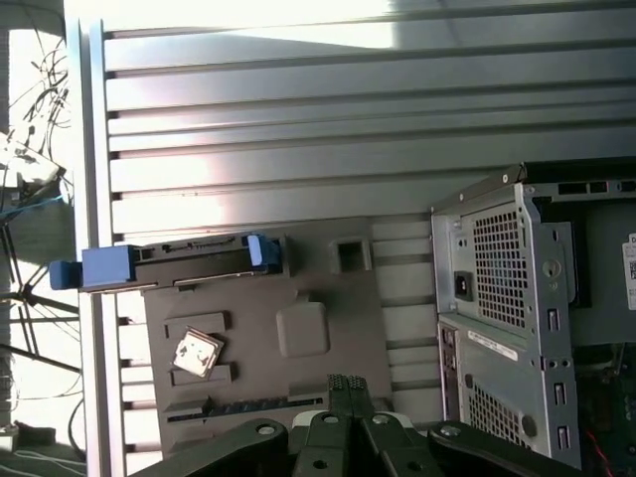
Query: depth from camera for the grey fixture plate at pixel [318, 288]
Options: 71.9 cm | 36.8 cm
Result: 36.8 cm
Query: 50 cm — is the disk at pixel [194, 260] closer than that to the camera?
Options: No | Yes
Result: Yes
Query: Which object has the greater depth, point [429, 398] or point [27, 402]?
Options: point [27, 402] | point [429, 398]
Result: point [27, 402]
Query: how far away is the table at pixel [299, 130] from the camera in this shot
Options: 93.1 cm | 38.0 cm | 59.5 cm
Result: 38.0 cm
